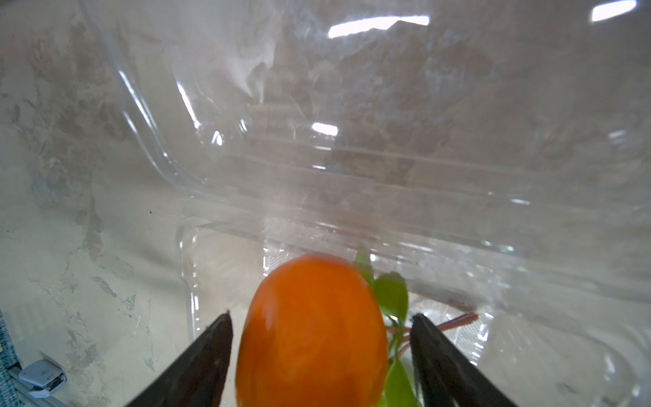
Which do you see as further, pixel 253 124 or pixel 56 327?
pixel 56 327

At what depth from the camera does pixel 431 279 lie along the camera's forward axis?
0.434ft

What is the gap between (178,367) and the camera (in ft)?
0.223

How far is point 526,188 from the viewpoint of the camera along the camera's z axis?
0.109m

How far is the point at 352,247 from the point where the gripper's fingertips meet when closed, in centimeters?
5.9

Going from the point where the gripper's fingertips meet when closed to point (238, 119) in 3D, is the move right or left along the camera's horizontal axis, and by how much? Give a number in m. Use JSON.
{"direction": "left", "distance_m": 0.056}

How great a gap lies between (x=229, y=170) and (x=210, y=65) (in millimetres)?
65

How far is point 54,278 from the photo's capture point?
29.1 cm

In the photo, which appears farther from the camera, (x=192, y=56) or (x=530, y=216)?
(x=192, y=56)

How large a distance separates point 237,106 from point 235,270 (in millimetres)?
116

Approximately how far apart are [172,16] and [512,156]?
0.717ft

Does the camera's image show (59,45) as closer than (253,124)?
No

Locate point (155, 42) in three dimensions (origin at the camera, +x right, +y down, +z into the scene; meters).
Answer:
(-0.118, -0.105, 0.162)

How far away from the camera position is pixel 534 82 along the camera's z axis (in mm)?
102

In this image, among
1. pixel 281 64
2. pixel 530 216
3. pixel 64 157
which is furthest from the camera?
pixel 64 157

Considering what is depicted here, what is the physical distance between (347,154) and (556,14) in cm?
10.3

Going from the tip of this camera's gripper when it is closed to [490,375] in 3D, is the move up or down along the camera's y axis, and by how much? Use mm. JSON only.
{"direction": "down", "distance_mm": 42}

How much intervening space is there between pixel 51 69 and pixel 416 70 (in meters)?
0.308

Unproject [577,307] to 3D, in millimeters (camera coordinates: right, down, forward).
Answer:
(125, 48, 111)

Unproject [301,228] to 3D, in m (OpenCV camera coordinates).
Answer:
(-0.013, 0.017, 0.156)

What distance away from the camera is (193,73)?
0.515 feet

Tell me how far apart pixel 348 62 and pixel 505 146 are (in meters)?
0.087

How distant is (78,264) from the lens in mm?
264

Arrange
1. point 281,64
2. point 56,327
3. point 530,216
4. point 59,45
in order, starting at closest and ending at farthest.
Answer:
point 530,216
point 281,64
point 59,45
point 56,327

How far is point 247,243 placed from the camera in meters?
0.175

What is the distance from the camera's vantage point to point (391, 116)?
0.123m

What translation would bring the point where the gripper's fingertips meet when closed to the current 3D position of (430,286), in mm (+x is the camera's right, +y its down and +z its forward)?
(63, -5, 38)
